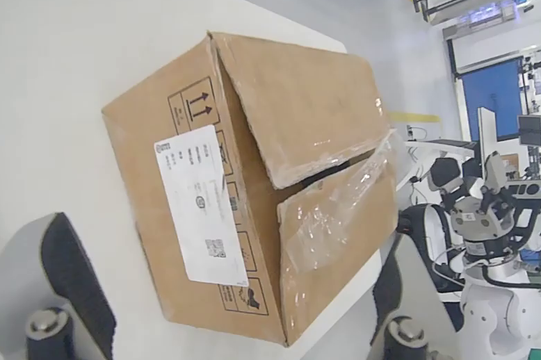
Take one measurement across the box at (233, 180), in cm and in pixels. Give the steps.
Actual span: about 25.5 cm
Opposite edges: (205, 327), (262, 39)
Span in the image = sqrt((262 - 205)^2 + (327 - 39)^2) = 294 px
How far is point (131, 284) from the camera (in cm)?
34.6
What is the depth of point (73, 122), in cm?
31.1
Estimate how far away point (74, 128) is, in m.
0.310
